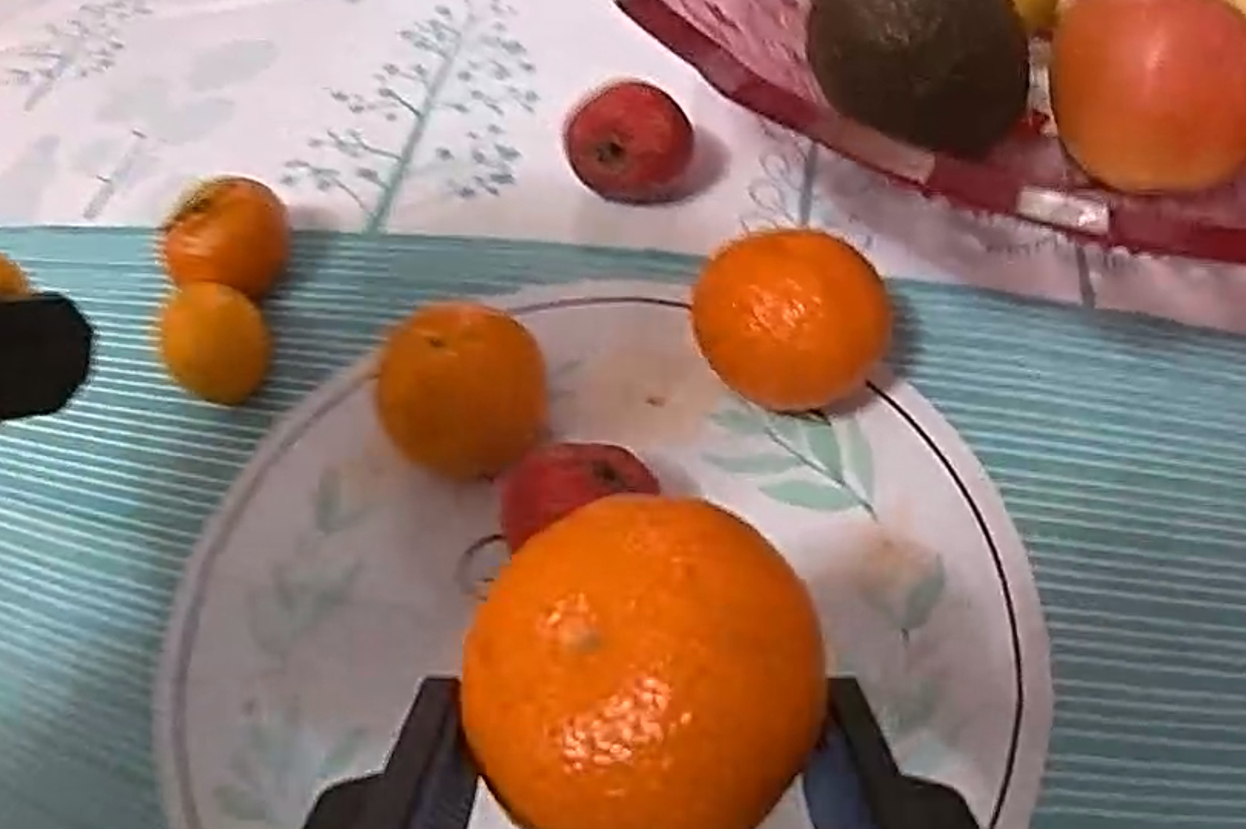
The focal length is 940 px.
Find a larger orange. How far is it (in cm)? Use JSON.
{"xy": [647, 644], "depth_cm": 10.3}
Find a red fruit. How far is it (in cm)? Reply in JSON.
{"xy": [630, 137], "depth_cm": 24.5}
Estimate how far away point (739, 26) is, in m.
0.251
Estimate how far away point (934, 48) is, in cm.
19.8
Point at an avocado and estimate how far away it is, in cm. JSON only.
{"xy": [911, 40], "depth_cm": 19.9}
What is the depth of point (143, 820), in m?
0.187
